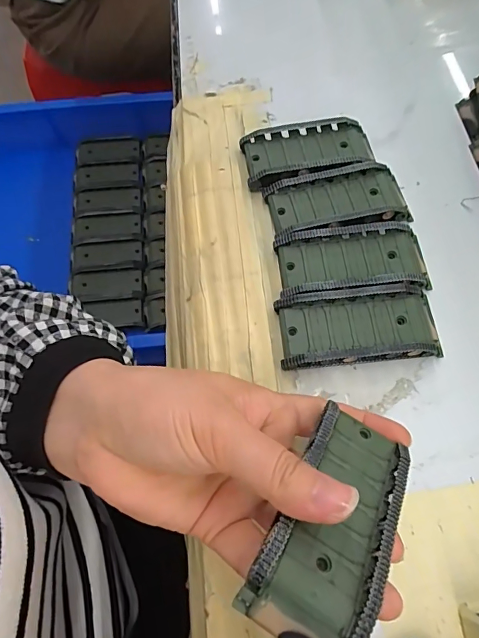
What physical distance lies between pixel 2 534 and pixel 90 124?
58.0 centimetres

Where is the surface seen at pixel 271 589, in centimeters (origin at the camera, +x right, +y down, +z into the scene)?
(1.1, 9.4, 14.6)

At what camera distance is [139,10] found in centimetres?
63.5

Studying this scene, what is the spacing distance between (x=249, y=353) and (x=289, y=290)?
4.7cm

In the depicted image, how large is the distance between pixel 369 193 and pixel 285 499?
0.719 feet

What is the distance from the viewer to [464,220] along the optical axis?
0.293 meters

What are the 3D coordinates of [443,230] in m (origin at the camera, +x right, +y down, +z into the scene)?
(0.144, -0.062, 0.293)

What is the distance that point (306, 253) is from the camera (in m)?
0.275

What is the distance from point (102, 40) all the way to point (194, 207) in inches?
22.00

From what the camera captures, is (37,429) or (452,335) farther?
(452,335)

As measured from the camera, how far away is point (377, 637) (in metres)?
0.202

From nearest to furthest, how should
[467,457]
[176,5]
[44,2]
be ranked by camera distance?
[467,457] < [176,5] < [44,2]

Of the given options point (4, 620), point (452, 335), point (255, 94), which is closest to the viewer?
point (4, 620)

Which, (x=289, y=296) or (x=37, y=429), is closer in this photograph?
(x=37, y=429)

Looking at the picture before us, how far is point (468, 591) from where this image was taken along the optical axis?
0.207 metres

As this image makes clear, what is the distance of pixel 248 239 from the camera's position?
0.289 m

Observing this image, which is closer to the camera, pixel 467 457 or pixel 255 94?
pixel 467 457

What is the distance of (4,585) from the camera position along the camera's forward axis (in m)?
0.168

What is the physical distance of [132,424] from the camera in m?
0.161

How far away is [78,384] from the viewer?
0.189 m

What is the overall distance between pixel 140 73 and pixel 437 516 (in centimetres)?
84.9

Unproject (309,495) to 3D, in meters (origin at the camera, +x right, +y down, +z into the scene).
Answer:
(0.025, 0.063, 0.150)

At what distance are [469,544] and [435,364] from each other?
3.84 inches
